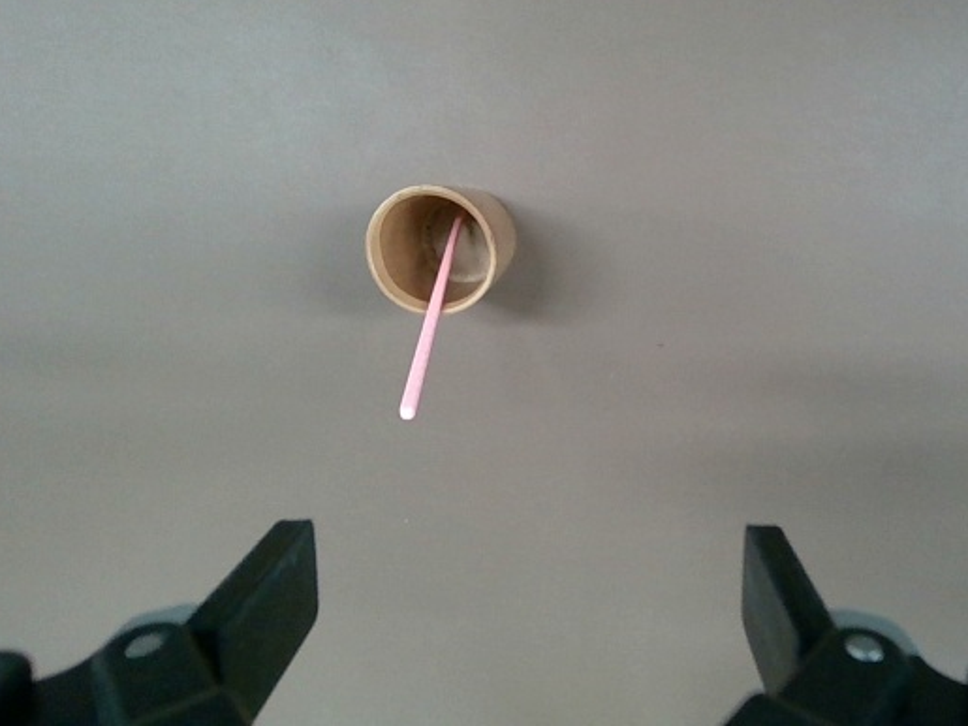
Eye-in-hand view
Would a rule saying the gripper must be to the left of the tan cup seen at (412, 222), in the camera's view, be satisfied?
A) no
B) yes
A
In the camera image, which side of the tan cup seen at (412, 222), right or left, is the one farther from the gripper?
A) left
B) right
A
